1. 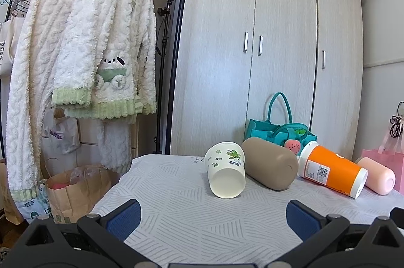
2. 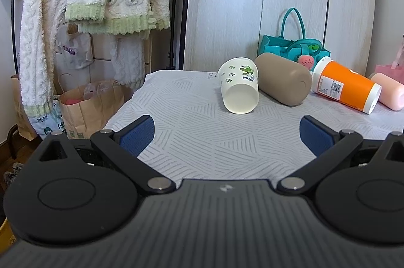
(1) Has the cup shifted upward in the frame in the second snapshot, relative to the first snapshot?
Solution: yes
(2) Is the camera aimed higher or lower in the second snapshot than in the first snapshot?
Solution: lower
